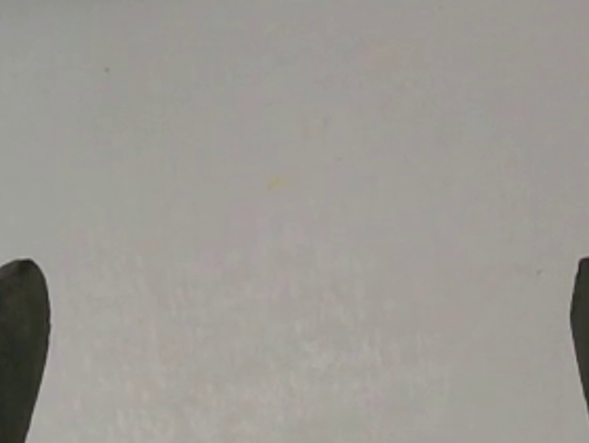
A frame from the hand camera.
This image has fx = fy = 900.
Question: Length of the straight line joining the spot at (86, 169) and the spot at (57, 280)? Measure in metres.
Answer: approximately 0.032 m

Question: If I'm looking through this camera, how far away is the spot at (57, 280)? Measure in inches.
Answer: approximately 9.9 in

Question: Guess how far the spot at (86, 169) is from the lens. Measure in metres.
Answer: approximately 0.249 m

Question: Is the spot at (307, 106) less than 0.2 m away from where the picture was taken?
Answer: no

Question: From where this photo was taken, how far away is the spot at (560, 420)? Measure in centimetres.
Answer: approximately 34.0 cm

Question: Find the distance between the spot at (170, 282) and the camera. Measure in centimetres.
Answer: approximately 26.6 cm

